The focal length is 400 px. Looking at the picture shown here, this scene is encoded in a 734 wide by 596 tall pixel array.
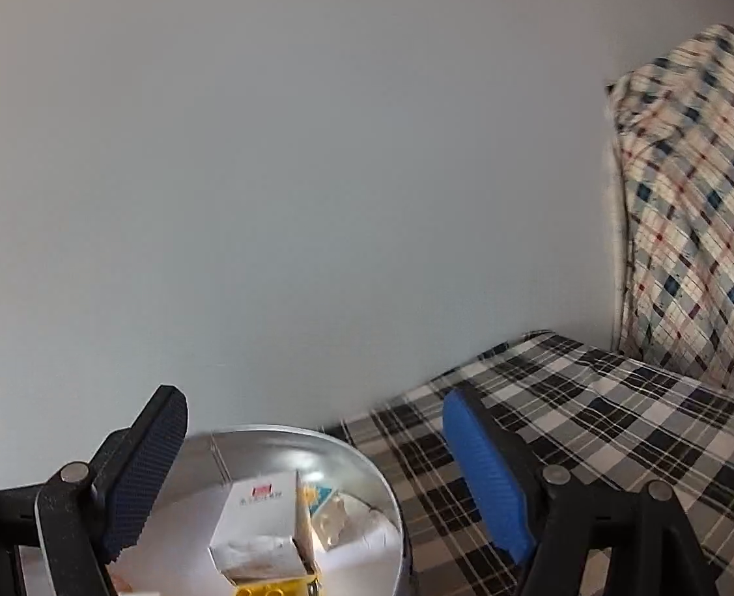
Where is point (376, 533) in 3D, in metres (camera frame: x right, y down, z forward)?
(0.009, 0.135, 0.202)

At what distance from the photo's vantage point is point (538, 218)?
0.445 metres

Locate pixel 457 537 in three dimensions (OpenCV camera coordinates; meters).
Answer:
(0.058, 0.140, 0.201)

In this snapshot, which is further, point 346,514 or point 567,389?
point 567,389

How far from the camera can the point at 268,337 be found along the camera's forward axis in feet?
1.225

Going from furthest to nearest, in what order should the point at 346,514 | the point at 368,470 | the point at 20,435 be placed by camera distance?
the point at 20,435, the point at 346,514, the point at 368,470

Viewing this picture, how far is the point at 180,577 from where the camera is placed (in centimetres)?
18.9

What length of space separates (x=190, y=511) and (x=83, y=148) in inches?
13.57

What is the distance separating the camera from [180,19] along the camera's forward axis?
295 millimetres

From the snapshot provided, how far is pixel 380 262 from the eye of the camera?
0.395m

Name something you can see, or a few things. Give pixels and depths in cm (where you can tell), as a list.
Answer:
- tin [374,474]: 18.8 cm
- plaid cushion [719,227]
- carton [264,533]: 14.6 cm

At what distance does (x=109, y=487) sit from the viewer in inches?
2.33

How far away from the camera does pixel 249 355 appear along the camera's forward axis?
0.371 metres

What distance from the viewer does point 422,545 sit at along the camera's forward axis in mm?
203

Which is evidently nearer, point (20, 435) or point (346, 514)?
point (346, 514)

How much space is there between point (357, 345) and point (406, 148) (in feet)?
0.677

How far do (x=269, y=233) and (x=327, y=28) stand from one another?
224mm

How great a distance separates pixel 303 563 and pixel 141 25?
45.7 centimetres
